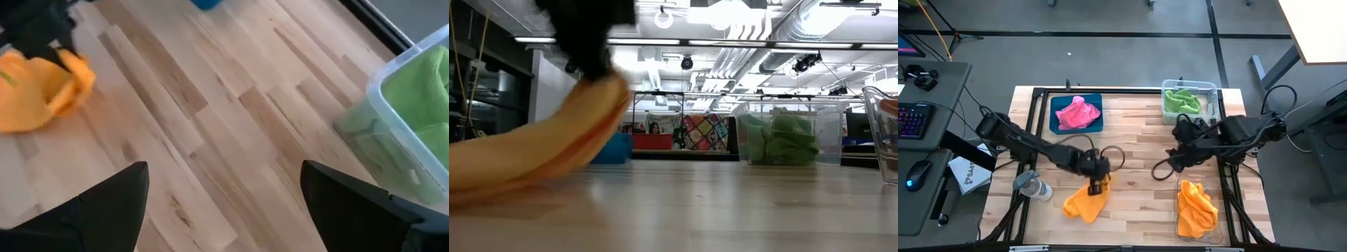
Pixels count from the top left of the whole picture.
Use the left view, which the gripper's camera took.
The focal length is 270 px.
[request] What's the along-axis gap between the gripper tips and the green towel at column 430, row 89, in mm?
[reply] 228
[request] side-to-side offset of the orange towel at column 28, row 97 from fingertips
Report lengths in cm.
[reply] left: 28.7
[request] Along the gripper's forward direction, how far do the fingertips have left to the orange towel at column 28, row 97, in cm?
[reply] 31.7
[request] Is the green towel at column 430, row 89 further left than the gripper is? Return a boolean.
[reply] false
